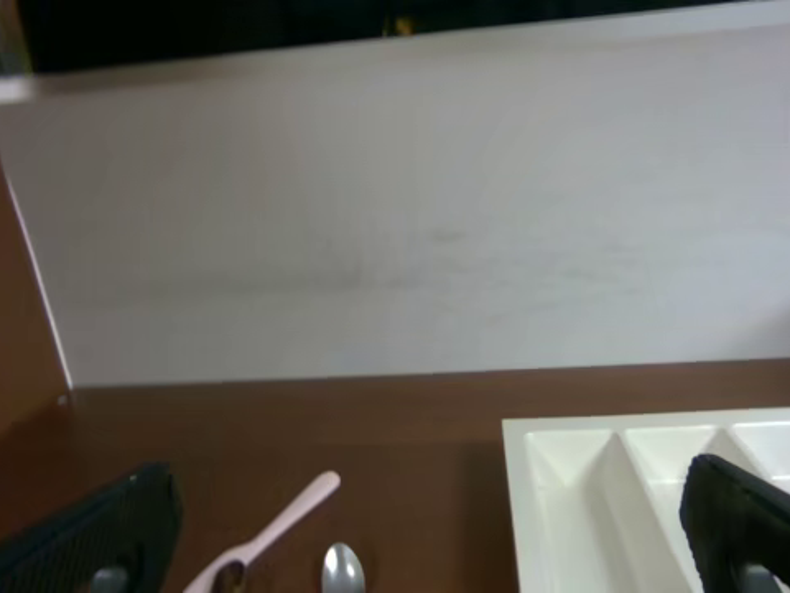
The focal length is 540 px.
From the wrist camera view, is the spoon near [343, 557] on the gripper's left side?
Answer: Yes
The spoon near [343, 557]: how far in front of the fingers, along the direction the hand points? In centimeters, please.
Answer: 16.4 centimeters
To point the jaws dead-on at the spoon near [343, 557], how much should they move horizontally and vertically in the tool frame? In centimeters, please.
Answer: Left by 5.9 centimeters, then down by 23.0 centimeters
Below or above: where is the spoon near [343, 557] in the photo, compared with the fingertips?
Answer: Below
